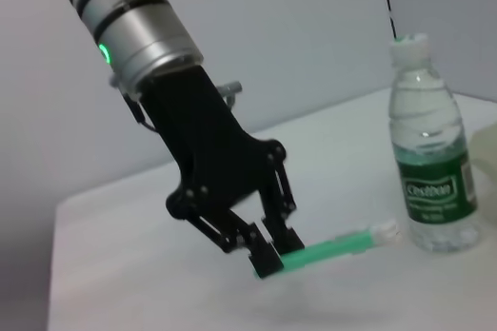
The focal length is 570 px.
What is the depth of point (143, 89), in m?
0.382
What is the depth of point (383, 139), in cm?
77.6
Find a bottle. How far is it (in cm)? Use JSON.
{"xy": [426, 126], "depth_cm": 45.3}
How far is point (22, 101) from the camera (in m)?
0.817
